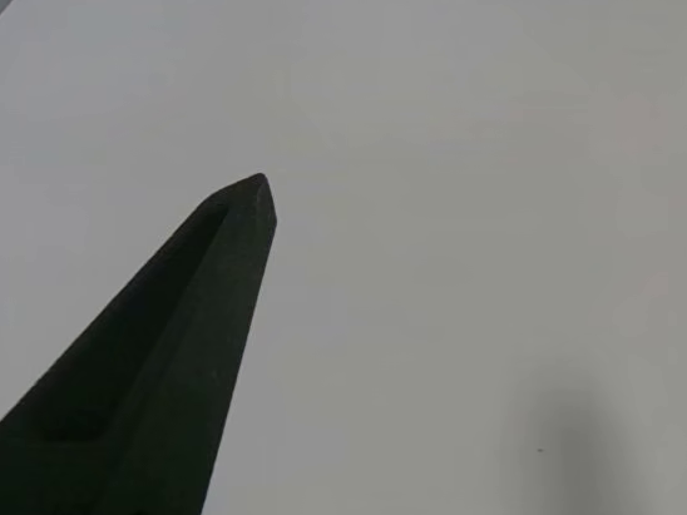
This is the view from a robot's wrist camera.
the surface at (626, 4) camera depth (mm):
316
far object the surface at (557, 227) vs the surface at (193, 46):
surface at (193, 46)
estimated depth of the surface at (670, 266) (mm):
220
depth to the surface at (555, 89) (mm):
285
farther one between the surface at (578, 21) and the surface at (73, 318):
surface at (578, 21)
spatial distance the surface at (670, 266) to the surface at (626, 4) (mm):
146
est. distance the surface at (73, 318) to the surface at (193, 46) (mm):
138
